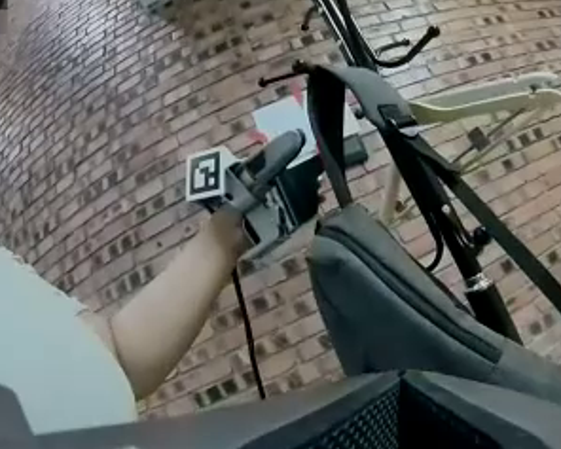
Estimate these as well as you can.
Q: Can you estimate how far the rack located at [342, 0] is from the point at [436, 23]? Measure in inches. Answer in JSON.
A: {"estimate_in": 32.2}
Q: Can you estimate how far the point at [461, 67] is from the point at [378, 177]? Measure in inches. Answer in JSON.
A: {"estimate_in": 21.5}
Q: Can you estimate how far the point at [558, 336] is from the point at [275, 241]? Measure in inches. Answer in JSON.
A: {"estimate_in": 37.9}
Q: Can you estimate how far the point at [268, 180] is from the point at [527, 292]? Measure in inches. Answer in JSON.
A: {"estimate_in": 33.6}
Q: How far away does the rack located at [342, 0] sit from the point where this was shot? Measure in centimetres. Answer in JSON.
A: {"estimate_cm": 37.9}
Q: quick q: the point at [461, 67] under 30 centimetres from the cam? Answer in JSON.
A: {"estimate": false}
